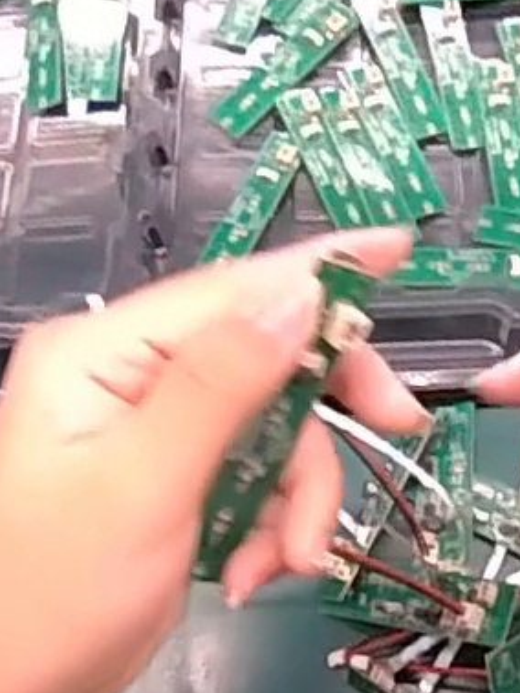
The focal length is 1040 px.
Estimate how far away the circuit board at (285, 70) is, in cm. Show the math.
Edges: (223, 130), (350, 4)
Real size ≈ 7.9 cm
Size in the image = √((350 - 223)² + (130 - 4)²) = 179 px
Distance from the camera = focal length × real size / size in the image = 1040 × 7.9 / 179 = 45.9 cm
